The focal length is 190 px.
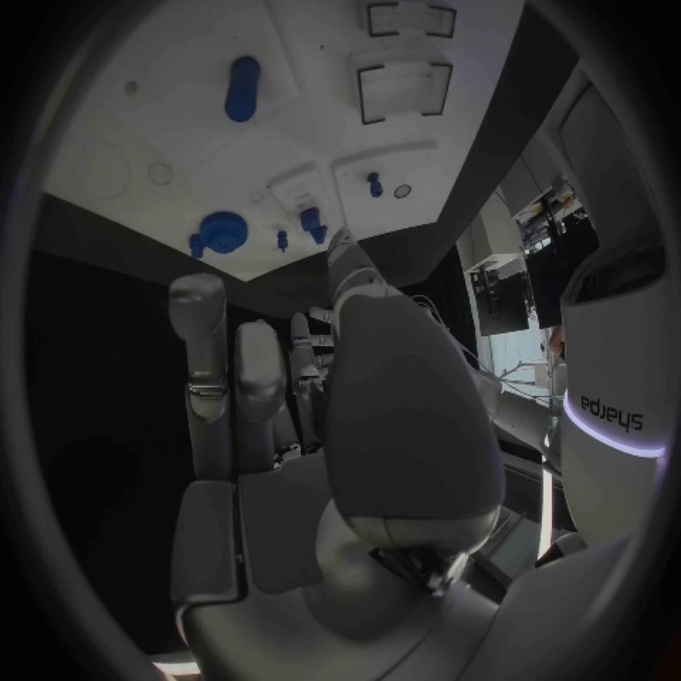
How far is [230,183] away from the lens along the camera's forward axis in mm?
142

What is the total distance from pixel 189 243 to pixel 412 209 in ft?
1.012

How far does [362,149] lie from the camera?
0.480ft

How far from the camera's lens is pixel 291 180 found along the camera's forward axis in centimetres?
16.2

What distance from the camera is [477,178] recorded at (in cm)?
18.6

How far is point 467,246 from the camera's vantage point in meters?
1.326

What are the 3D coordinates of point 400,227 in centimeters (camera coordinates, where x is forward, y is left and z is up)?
(29.1, -11.0, 15.1)

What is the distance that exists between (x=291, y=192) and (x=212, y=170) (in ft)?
0.272

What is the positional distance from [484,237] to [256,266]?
1.605m

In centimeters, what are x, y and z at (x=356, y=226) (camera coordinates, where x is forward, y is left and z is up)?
(26.4, -3.1, 13.5)

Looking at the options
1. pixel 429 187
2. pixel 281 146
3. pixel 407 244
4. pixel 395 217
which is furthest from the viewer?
pixel 407 244

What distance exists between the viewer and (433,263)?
49.3 centimetres

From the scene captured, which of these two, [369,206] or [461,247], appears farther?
[461,247]

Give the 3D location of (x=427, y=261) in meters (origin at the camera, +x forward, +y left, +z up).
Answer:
(0.474, -0.253, 0.172)

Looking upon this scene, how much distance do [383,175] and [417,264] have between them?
35.7 centimetres

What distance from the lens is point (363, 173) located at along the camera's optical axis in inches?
6.66

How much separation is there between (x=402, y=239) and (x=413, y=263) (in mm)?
154

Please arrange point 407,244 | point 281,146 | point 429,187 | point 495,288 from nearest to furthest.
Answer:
point 281,146, point 429,187, point 407,244, point 495,288

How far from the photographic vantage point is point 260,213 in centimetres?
19.7

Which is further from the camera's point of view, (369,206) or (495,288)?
(495,288)

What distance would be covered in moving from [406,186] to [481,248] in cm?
151.4

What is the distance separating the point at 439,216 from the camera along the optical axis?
0.275 m

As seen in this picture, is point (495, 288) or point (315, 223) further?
point (495, 288)
